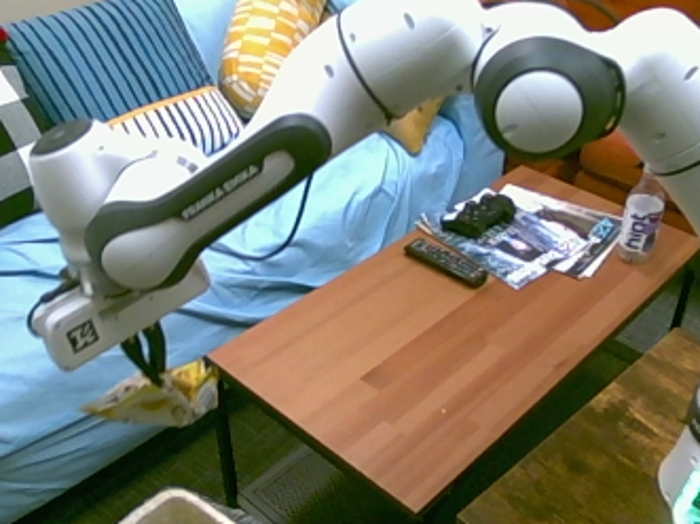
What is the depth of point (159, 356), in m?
1.015
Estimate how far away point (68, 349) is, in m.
0.918
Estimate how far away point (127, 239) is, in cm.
75.9
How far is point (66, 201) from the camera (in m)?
0.834
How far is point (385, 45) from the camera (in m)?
0.721
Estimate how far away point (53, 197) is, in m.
0.833
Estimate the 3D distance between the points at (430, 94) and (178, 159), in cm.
26.4
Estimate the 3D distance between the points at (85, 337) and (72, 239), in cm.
12.2
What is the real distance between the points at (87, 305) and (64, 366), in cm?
7.4
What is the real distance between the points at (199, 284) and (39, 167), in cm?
24.8
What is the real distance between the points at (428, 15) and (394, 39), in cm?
3.4
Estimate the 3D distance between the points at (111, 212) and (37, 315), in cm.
20.5
